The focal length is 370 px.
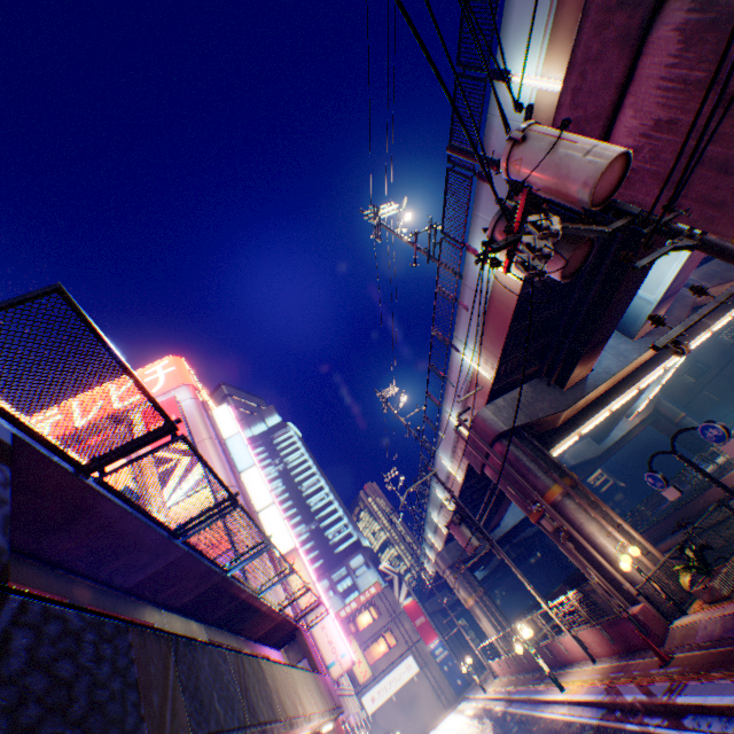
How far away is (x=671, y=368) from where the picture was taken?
35.0m

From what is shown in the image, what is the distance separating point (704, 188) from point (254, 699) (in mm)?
11642

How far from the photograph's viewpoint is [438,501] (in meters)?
28.6

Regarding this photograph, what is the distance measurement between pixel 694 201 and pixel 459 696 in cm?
4555

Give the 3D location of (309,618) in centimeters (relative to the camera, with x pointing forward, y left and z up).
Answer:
(2070, 327, -1420)

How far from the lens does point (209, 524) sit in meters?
6.73

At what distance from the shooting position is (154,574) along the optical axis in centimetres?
683

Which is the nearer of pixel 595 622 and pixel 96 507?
pixel 96 507

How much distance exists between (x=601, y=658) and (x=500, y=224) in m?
16.7

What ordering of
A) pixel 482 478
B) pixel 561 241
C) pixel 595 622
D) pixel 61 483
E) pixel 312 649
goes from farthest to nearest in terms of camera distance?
1. pixel 482 478
2. pixel 312 649
3. pixel 595 622
4. pixel 561 241
5. pixel 61 483

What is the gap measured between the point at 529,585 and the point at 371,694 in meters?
30.8

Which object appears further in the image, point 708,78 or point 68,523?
point 708,78

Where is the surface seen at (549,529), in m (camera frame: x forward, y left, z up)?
(15.54, -7.75, -6.87)

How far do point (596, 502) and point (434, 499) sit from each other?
1656 centimetres

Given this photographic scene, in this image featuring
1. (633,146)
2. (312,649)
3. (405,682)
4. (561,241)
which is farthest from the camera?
(405,682)

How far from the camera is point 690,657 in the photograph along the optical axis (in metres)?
9.15

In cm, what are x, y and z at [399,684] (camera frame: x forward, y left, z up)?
(3625, -323, -3132)

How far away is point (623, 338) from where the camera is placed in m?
19.1

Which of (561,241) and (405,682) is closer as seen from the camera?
(561,241)

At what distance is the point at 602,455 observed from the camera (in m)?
39.6

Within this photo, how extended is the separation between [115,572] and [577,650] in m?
18.2

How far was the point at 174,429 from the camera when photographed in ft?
16.2

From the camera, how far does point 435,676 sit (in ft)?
120
